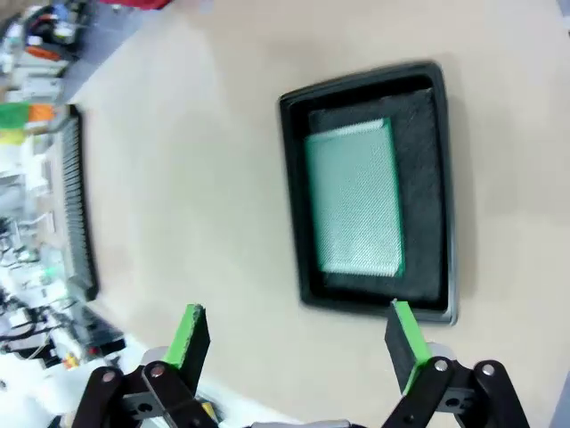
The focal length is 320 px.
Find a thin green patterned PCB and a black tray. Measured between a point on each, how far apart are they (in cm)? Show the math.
Thin green patterned PCB: pixel (351, 160), depth ≈ 25.5 cm
Black tray: pixel (357, 94), depth ≈ 23.5 cm
Gap across the image ≈ 5.1 cm
Depth gap = 25.5 - 23.5 = 2.0 cm
Total distance = sqrt(gap across the image^2 + depth gap^2) = sqrt(5.1^2 + 2.0^2) = 5.5 cm
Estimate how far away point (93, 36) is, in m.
2.69
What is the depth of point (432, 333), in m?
0.24
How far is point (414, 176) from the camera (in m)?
0.22
